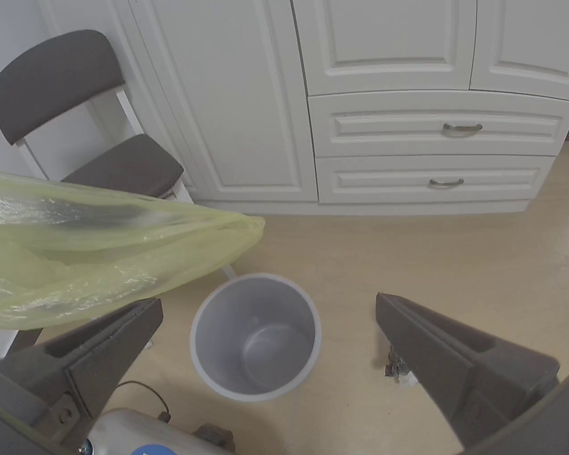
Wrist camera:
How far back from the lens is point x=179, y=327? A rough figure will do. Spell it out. Six hundred forty millimetres.
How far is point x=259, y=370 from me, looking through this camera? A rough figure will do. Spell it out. Five hundred forty-nine millimetres.
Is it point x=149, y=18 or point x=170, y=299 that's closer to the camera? Point x=149, y=18.
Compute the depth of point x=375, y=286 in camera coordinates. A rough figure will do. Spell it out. Six hundred forty-six millimetres.
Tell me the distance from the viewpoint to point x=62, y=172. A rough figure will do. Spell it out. Seven hundred eight millimetres.
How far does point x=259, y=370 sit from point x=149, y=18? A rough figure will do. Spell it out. Nine hundred twenty-two millimetres.
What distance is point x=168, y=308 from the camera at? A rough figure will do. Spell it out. Six hundred eighty-seven millimetres.
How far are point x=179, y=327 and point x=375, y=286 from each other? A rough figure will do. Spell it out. Five hundred seventy-five millimetres.
